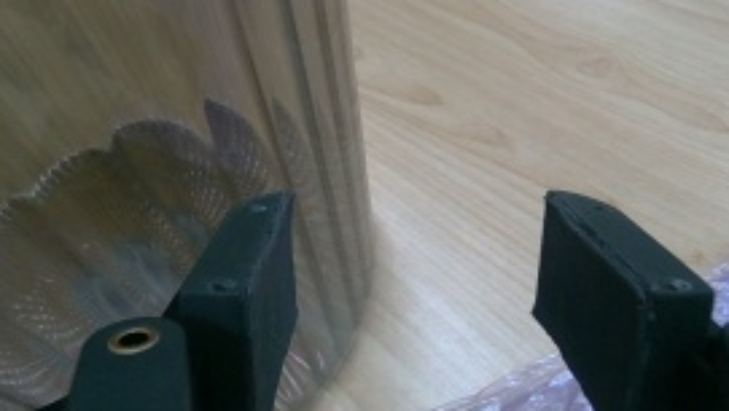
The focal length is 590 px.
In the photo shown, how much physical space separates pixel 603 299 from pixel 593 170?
0.498 feet

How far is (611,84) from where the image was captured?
0.796 feet

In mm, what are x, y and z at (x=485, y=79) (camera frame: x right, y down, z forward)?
(53, -55, 255)

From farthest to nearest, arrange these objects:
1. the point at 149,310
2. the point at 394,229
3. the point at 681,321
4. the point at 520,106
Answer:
the point at 520,106, the point at 394,229, the point at 149,310, the point at 681,321

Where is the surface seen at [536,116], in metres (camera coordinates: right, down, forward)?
(0.070, -0.036, 0.238)

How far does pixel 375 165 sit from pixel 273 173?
0.102 m

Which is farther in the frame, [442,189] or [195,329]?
[442,189]

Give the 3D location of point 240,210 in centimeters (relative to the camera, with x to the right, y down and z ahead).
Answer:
(-1.9, 0.1, 9.2)

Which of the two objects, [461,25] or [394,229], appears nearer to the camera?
[394,229]

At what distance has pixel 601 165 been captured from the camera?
219 mm

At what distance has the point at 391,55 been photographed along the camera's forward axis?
27.4cm

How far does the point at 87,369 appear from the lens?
0.198 feet

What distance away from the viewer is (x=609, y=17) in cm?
26.8

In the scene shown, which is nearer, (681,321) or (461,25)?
(681,321)

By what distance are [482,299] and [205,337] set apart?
0.454 feet

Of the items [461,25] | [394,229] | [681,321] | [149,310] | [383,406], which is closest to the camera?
[681,321]

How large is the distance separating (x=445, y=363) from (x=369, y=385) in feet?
0.081

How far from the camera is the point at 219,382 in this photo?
0.071 metres

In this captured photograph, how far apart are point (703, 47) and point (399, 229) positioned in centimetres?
15.7

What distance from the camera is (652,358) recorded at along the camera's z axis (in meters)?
0.070

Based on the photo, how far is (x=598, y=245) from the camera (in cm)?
8.0

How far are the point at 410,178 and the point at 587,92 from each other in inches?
3.34

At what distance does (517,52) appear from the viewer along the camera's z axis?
0.860ft
